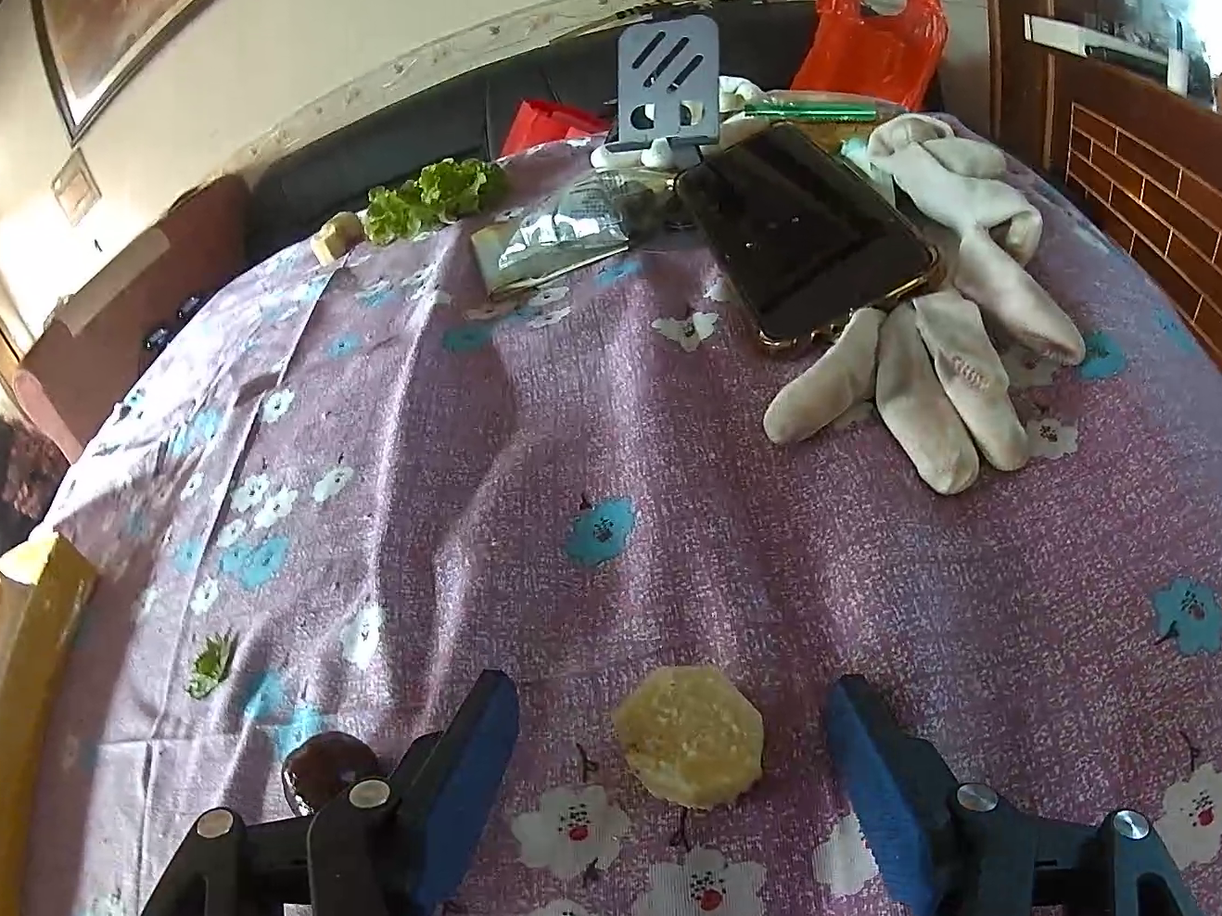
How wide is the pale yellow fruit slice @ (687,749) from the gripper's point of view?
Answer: roughly 28 millimeters
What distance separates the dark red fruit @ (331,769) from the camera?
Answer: roughly 113 millimeters
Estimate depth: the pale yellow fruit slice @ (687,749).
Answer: roughly 107 millimeters
